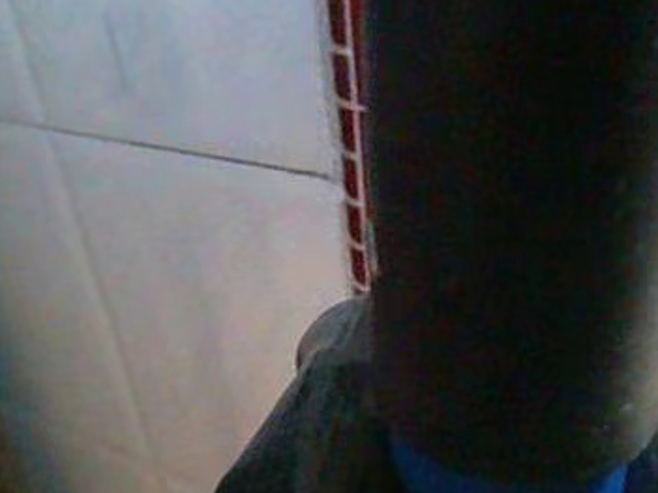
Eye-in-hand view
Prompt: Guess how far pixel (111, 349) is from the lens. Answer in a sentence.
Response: I'd say 448 millimetres.

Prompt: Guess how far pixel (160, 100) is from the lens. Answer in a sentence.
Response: I'd say 319 millimetres.

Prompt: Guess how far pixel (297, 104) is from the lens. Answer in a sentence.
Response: I'd say 275 millimetres.

